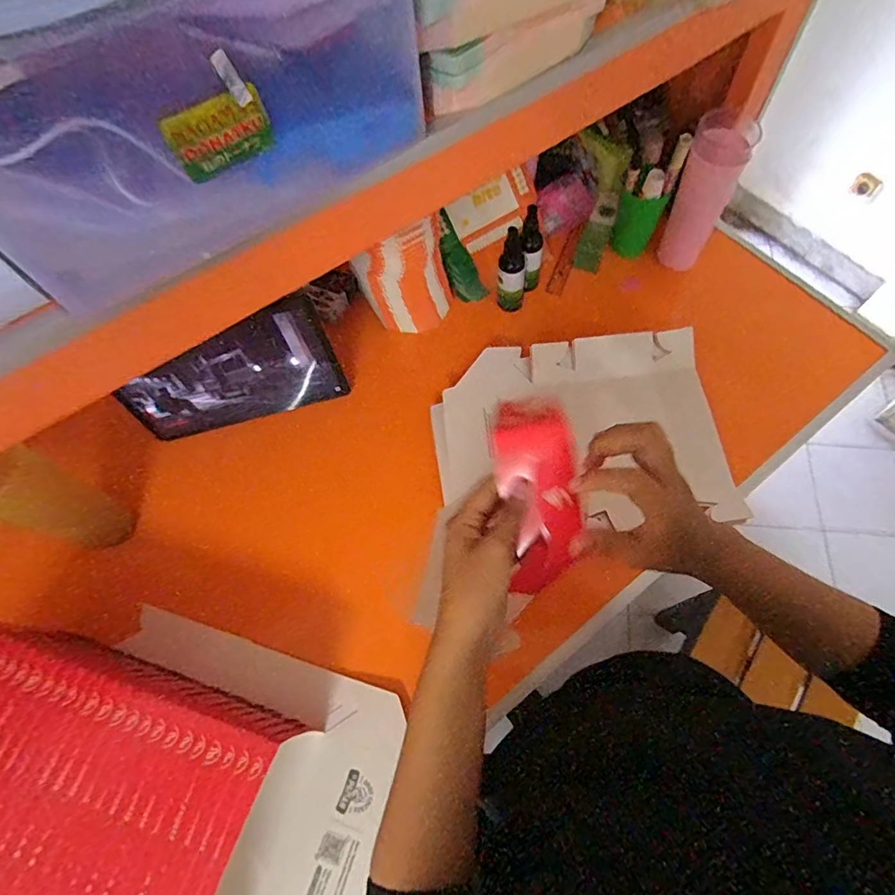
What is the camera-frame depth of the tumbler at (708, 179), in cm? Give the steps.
Edge pixels: (738, 113), (665, 267)
Actual span across the line of sight ≈ 23.8 cm
Span in the image = √((738 − 665)² + (267 − 113)²) = 170 px
Focal length ≈ 490 px
Depth = focal length × actual span ÷ span in the image = 490 × 23.8 ÷ 170 = 68.6 cm
